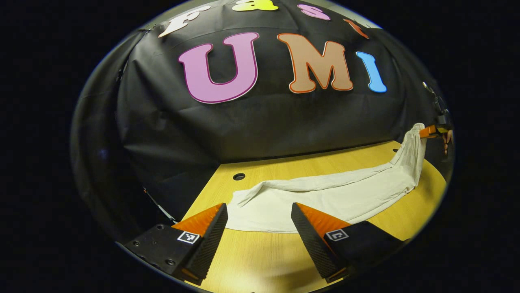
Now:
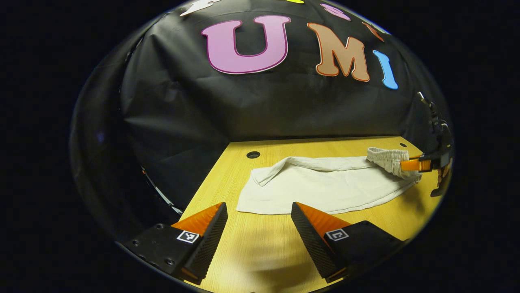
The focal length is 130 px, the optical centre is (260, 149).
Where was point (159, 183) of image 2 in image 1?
[160, 201]
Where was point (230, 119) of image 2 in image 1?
[216, 144]
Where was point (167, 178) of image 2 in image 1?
[167, 196]
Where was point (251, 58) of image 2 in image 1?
[225, 86]
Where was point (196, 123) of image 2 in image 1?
[186, 149]
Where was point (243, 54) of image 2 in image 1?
[217, 82]
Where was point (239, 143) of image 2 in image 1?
[229, 165]
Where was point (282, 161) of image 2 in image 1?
[258, 185]
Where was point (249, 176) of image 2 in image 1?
[232, 197]
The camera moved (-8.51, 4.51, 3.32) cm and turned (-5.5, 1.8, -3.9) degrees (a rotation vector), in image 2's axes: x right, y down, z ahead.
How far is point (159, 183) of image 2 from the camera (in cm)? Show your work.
In image 1: (160, 201)
Lens distortion: too large to triangulate
Estimated depth ≈ 46.9 cm
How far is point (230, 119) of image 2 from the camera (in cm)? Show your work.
In image 1: (216, 144)
Lens distortion: too large to triangulate
Estimated depth ≈ 48.6 cm
